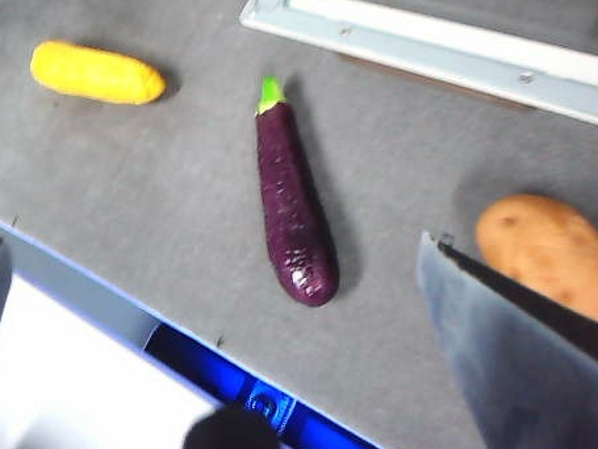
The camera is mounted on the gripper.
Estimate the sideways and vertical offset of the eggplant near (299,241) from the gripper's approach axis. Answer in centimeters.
5.1 cm to the right, 13.3 cm down
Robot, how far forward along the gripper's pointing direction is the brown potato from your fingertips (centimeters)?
17.1 cm
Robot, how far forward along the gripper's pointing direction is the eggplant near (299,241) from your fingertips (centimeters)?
22.4 cm
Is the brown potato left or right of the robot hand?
Right
